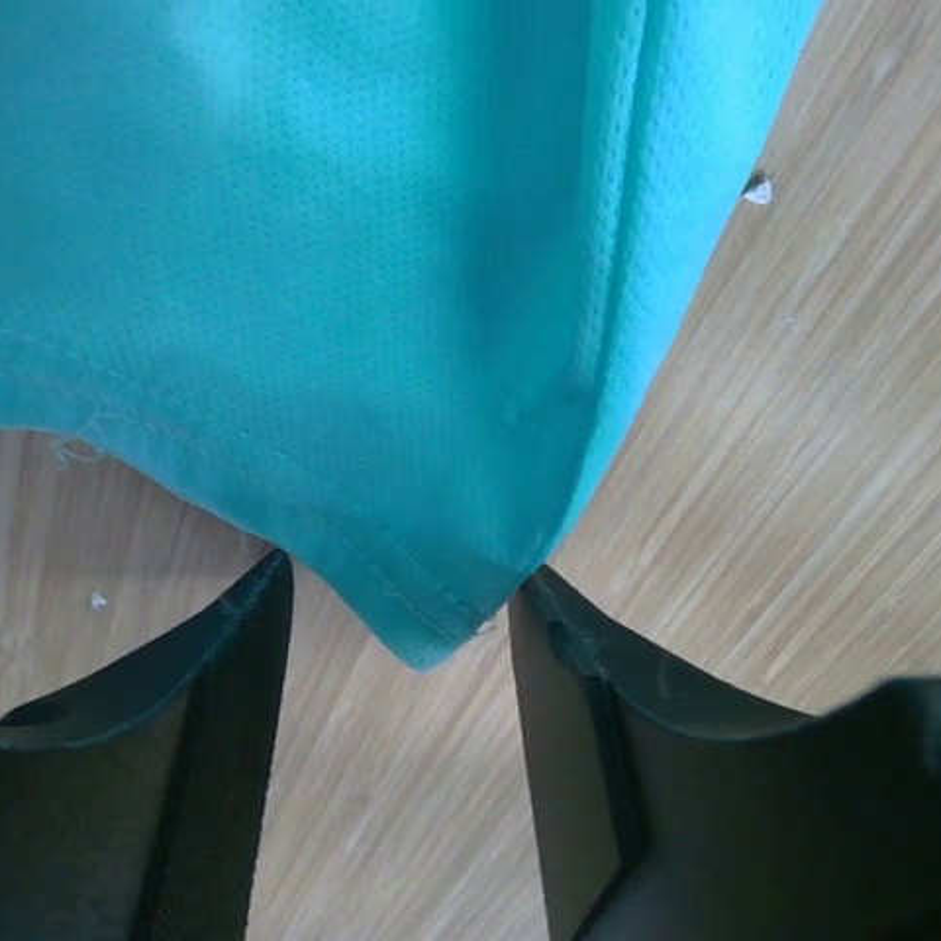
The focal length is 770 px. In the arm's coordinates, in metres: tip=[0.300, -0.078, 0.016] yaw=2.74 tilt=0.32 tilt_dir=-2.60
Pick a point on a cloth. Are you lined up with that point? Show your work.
Cloth: pixel (349, 265)
Spot straight below the gripper: (406, 569)
Error right in the picture ≈ -0.008 m
Error up in the picture ≈ 0.060 m
Picture right, in the arm's axes = (cos(yaw), sin(yaw)) = (cos(2.74), sin(2.74)) = (-0.920, 0.391)
Picture up, in the arm's axes = (-sin(yaw), cos(yaw)) = (-0.391, -0.920)
Move = error right × picture right + error up × picture up = -0.008 × (-0.920, 0.391) + 0.060 × (-0.391, -0.920) = (-0.016, -0.058) m
New position = tip + move = (0.300, -0.078) + (-0.016, -0.058) = (0.284, -0.136) m
Distance to move = √((-0.016)² + (-0.058)²) = 0.060 m
Lined up (within 0.02 m)? 0.060 ≥ 0.02, so no
